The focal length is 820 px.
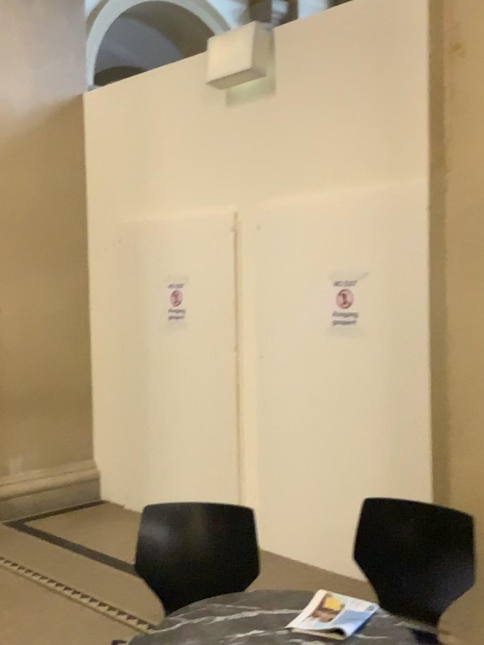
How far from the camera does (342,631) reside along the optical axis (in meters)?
2.04

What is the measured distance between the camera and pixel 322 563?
4.64 meters

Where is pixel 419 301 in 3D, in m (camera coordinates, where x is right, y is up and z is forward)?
(0.90, 0.11, 4.22)

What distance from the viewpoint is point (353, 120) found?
447 cm

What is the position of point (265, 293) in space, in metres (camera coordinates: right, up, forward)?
(0.14, 0.17, 4.93)

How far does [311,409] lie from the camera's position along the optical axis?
4.71 meters

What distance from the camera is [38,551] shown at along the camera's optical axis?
489 centimetres

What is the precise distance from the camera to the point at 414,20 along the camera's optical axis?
417cm

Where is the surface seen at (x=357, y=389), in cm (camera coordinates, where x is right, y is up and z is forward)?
(62, -36, 448)

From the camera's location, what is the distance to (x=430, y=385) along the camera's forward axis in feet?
10.2

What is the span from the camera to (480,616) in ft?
9.70

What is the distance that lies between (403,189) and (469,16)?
1406mm

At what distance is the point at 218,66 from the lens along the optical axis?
4984 millimetres
